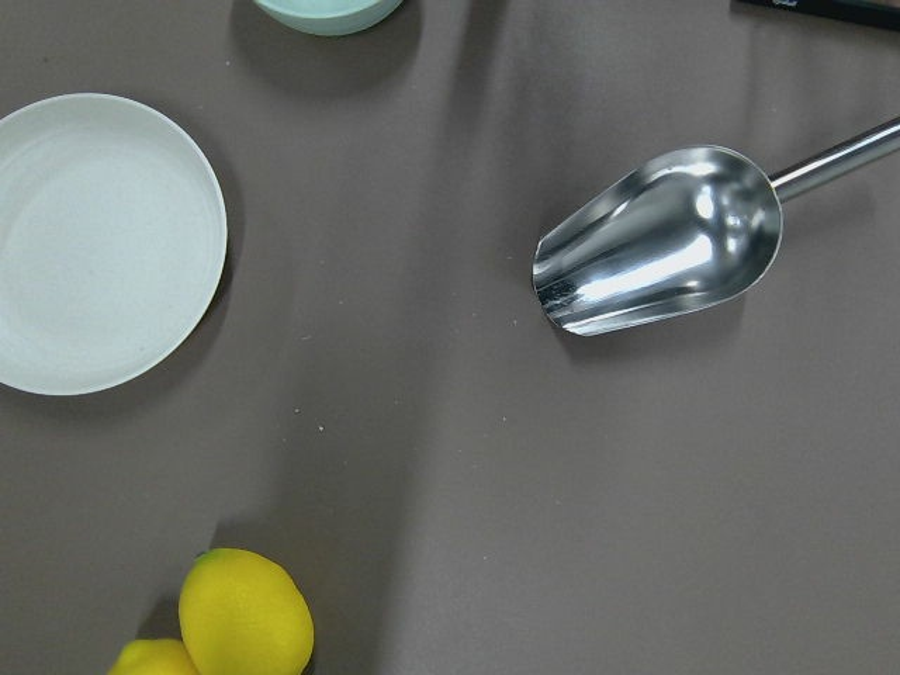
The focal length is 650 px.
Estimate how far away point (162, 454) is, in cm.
42.0
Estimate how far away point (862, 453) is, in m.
0.402
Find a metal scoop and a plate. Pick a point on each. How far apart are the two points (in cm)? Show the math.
Metal scoop: pixel (682, 235), depth ~ 38.9 cm
Plate: pixel (114, 231), depth ~ 43.9 cm
Gap across the image ~ 36.6 cm
Depth gap = 43.9 - 38.9 = 5.0 cm
Distance = sqrt(gap across the image**2 + depth gap**2) = sqrt(36.6**2 + 5.0**2) = 36.9 cm
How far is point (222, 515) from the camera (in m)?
0.413
